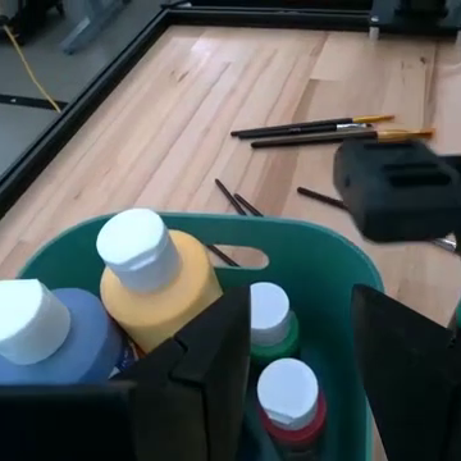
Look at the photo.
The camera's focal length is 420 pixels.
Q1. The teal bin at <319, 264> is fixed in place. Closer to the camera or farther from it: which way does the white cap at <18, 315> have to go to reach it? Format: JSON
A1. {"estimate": "farther"}

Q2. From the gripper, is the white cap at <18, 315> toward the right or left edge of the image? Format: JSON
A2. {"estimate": "left"}

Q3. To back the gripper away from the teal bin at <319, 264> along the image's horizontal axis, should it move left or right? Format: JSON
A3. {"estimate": "left"}

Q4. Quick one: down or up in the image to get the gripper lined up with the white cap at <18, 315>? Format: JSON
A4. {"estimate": "down"}

